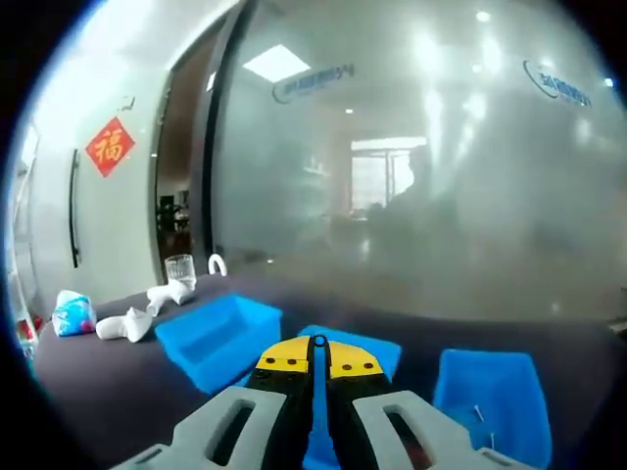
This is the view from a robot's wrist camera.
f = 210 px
the point at column 270, row 368 vs the point at column 311, row 115 farther ... the point at column 311, row 115
depth reading for the point at column 290, row 136 ... 18.0 in
the point at column 361, row 352 observed depth ... 3.5 in
the point at column 329, row 244 to the point at column 413, row 251 depth separation ... 3.7 in
3D dist the point at column 361, row 352 to the point at column 270, row 368 ... 1.7 in
3D dist the point at column 290, row 136 to the point at column 311, row 115 ... 3.0 in
